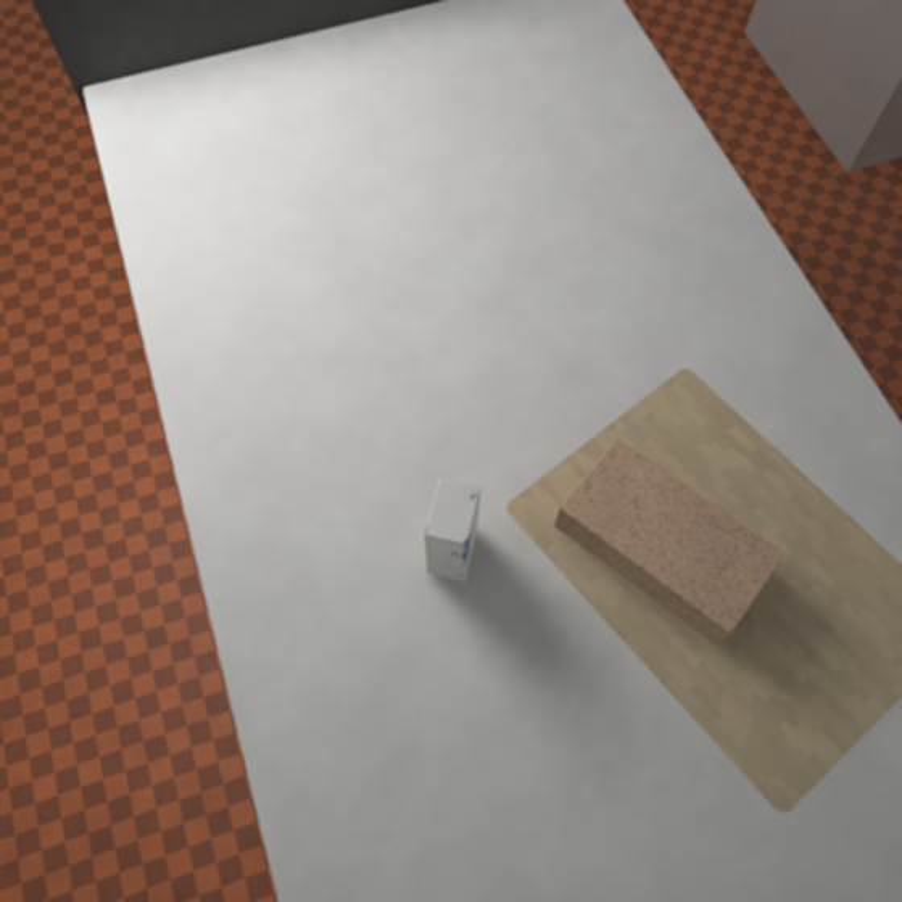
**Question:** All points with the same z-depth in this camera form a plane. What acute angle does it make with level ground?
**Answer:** about 26 degrees

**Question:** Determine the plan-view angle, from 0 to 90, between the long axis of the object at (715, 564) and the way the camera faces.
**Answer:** about 51 degrees

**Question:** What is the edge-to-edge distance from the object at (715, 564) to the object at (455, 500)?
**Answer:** about 2.9 inches

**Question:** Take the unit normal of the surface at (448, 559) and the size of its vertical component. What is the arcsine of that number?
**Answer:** about 0 degrees

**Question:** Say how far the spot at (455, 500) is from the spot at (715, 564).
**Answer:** about 9.5 inches

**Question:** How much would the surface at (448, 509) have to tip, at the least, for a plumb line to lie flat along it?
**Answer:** about 90 degrees

